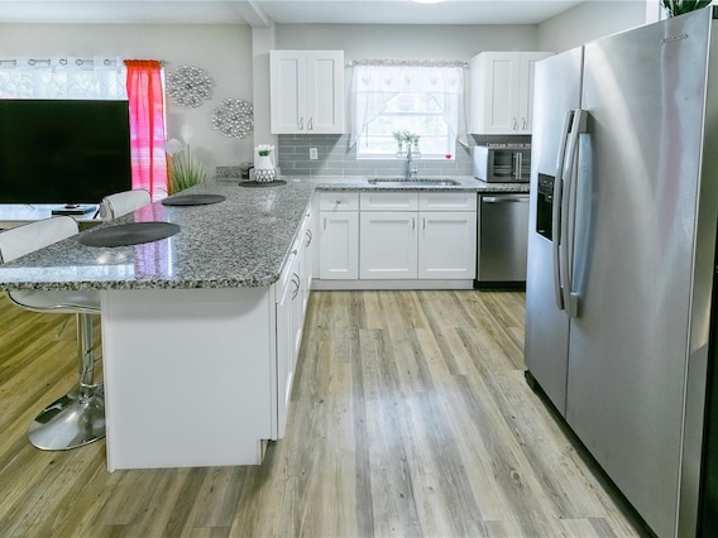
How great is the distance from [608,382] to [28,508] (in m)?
2.06

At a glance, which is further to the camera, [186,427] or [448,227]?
[448,227]

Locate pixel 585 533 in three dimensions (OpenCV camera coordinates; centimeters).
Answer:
(73, 85, 213)

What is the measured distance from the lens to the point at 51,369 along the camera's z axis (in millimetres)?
3603

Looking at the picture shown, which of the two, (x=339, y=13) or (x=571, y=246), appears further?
(x=339, y=13)

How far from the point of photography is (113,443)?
247 cm

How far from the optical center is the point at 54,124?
17.4 ft

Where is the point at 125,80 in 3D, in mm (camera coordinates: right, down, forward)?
(-2080, -1686, 5879)

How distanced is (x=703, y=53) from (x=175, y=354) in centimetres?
191

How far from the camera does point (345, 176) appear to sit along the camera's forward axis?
606cm

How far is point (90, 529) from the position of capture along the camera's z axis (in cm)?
214

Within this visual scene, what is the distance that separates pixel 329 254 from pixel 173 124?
194 cm

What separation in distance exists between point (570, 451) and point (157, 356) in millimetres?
1680

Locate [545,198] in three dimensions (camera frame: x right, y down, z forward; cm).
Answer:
(85, -32, 303)

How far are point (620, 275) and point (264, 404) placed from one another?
134 cm

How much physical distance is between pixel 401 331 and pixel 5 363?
2370 millimetres

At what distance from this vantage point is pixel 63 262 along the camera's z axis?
7.61 feet

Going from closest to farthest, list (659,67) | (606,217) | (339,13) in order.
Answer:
(659,67)
(606,217)
(339,13)

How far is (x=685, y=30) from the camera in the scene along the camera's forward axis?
181cm

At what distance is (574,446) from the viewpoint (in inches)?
108

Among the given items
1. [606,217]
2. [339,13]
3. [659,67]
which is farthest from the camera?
[339,13]

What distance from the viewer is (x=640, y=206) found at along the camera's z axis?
2080mm

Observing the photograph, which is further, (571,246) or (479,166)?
(479,166)
